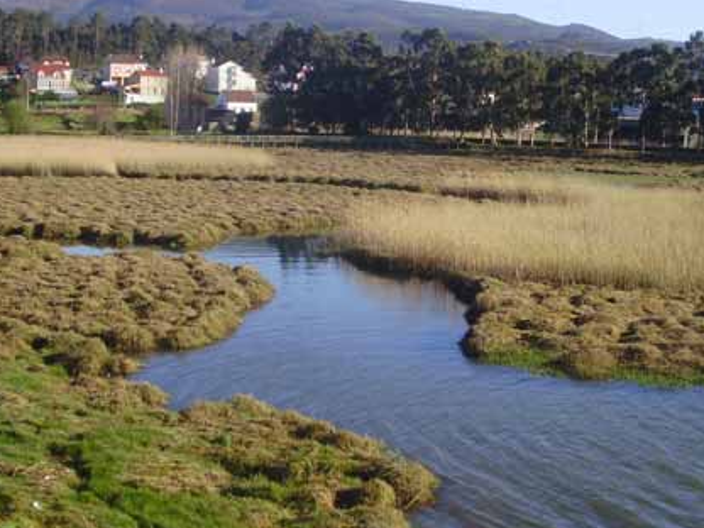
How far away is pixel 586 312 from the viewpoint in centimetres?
2027

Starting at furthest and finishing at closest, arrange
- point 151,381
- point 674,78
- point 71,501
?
point 674,78
point 151,381
point 71,501

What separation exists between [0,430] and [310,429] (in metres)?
3.75

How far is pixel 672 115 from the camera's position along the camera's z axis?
77.6 meters

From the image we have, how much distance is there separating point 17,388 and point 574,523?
7.24 meters

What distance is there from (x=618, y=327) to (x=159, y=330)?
28.1 ft

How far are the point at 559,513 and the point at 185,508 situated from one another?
13.2ft

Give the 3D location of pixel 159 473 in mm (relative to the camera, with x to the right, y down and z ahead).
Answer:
(-2002, 2182, 10670)

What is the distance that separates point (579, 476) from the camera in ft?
39.5

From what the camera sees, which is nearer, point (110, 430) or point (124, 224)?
point (110, 430)

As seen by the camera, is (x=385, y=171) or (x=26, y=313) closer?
(x=26, y=313)

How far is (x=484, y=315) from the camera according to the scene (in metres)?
20.2

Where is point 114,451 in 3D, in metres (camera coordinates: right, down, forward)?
(-2.58, 2.03, 11.11)

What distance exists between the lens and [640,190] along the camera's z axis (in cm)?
4048

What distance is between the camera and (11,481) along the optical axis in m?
9.57

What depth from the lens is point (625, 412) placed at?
48.1ft

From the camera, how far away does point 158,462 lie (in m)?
10.9

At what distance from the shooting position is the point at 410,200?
131 feet

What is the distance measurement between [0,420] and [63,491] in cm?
216

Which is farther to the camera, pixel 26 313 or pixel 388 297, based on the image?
pixel 388 297

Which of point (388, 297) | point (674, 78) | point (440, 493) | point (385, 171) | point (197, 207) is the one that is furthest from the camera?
point (674, 78)

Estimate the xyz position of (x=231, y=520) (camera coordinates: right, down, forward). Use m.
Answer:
(-1.14, 2.43, 9.66)

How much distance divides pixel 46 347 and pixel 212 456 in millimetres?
5773
